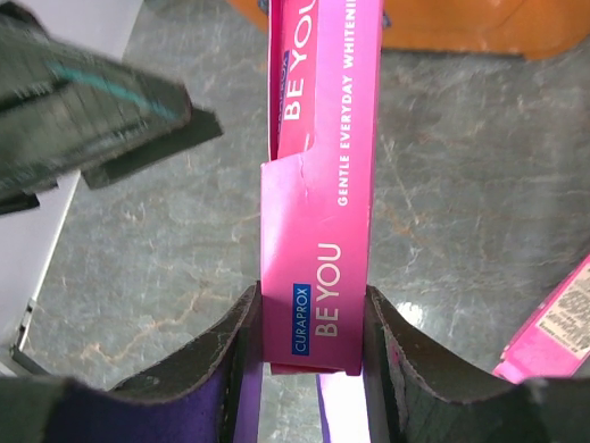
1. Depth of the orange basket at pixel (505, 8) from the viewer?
Roughly 29.0 cm from the viewpoint.
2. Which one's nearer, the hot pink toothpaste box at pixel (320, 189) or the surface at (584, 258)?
The hot pink toothpaste box at pixel (320, 189), I think.
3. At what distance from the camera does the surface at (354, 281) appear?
Roughly 12.8 cm.
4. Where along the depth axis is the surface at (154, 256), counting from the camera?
Roughly 53.0 cm.
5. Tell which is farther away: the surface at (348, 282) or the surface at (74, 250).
Probably the surface at (74, 250).
